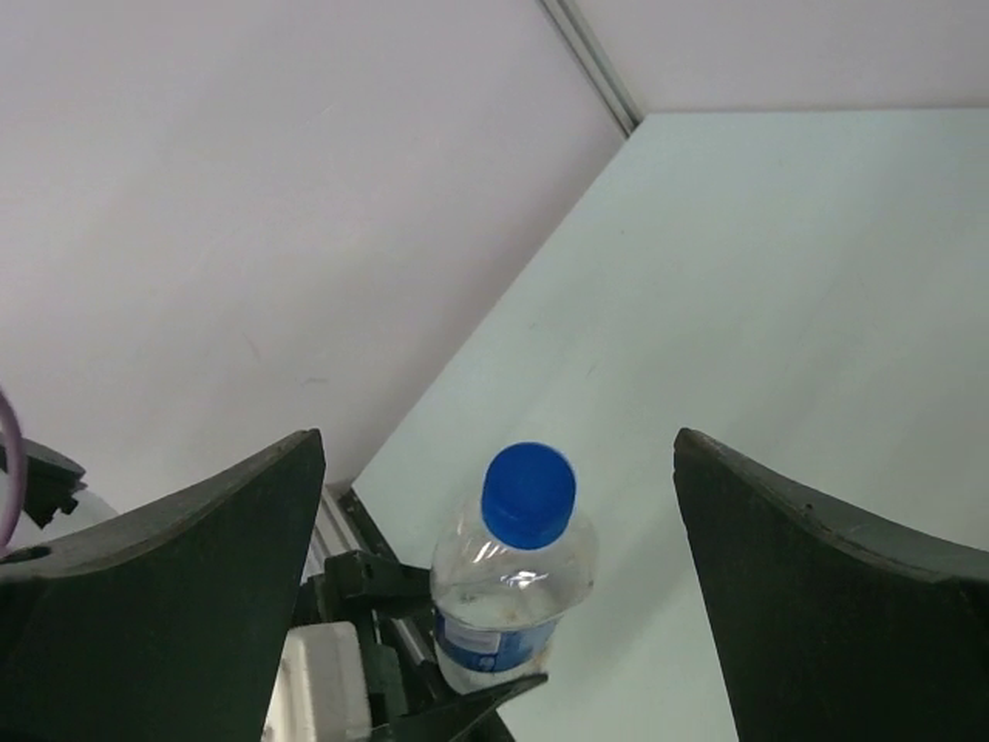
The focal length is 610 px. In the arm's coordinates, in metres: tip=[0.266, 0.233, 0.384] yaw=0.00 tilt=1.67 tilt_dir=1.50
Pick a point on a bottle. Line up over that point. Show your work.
Bottle: pixel (506, 578)
Spot straight below the gripper: below the picture
Gap right in the picture ~ -0.058 m
Gap up in the picture ~ 0.017 m
Picture right, in the arm's axes = (cos(yaw), sin(yaw)) = (cos(0.00), sin(0.00)) = (1.000, 0.000)
Picture up, in the arm's axes = (-sin(yaw), cos(yaw)) = (0.000, 1.000)
Move = gap right * picture right + gap up * picture up = -0.058 * (1.000, 0.000) + 0.017 * (0.000, 1.000) = (-0.058, 0.017) m
Target = tip + move = (0.266, 0.233) + (-0.058, 0.017) = (0.208, 0.250) m
Length of the move = sqrt((-0.058)**2 + 0.017**2) = 0.060 m
Lined up already (within 0.02 m)? 0.060 >= 0.02, so no
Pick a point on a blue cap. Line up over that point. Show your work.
Blue cap: pixel (530, 483)
Spot straight below the gripper: below the picture
Gap right in the picture ~ -0.018 m
Gap up in the picture ~ 0.021 m
Picture right, in the arm's axes = (cos(yaw), sin(yaw)) = (cos(0.00), sin(0.00)) = (1.000, 0.000)
Picture up, in the arm's axes = (-sin(yaw), cos(yaw)) = (0.000, 1.000)
Move = gap right * picture right + gap up * picture up = -0.018 * (1.000, 0.000) + 0.021 * (0.000, 1.000) = (-0.018, 0.021) m
Target = tip + move = (0.266, 0.233) + (-0.018, 0.021) = (0.248, 0.254) m
Length of the move = sqrt((-0.018)**2 + 0.021**2) = 0.028 m
Lined up already (within 0.02 m)? 0.028 >= 0.02, so no
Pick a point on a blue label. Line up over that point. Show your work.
Blue label: pixel (479, 650)
Spot straight below the gripper: below the picture
Gap right in the picture ~ -0.112 m
Gap up in the picture ~ 0.019 m
Picture right, in the arm's axes = (cos(yaw), sin(yaw)) = (cos(0.00), sin(0.00)) = (1.000, 0.000)
Picture up, in the arm's axes = (-sin(yaw), cos(yaw)) = (0.000, 1.000)
Move = gap right * picture right + gap up * picture up = -0.112 * (1.000, 0.000) + 0.019 * (0.000, 1.000) = (-0.112, 0.019) m
Target = tip + move = (0.266, 0.233) + (-0.112, 0.019) = (0.154, 0.252) m
Length of the move = sqrt((-0.112)**2 + 0.019**2) = 0.114 m
Lined up already (within 0.02 m)? 0.114 >= 0.02, so no
